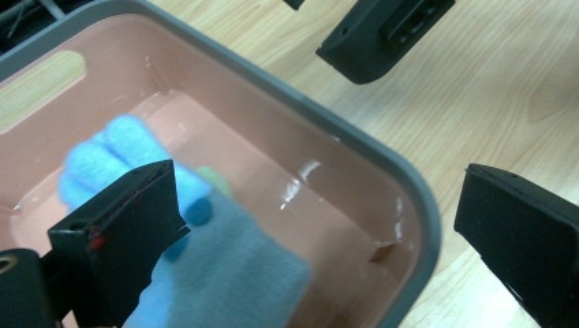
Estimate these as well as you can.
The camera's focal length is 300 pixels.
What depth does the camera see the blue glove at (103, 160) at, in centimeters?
Approximately 13.8 centimeters.
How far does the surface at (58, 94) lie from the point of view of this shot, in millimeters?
Somewhere near 221 millimeters.
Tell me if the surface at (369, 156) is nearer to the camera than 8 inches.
yep
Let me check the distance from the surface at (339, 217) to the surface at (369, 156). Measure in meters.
About 0.081 meters.
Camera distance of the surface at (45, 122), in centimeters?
That's 22.4 centimeters.
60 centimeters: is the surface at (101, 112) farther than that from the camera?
nope
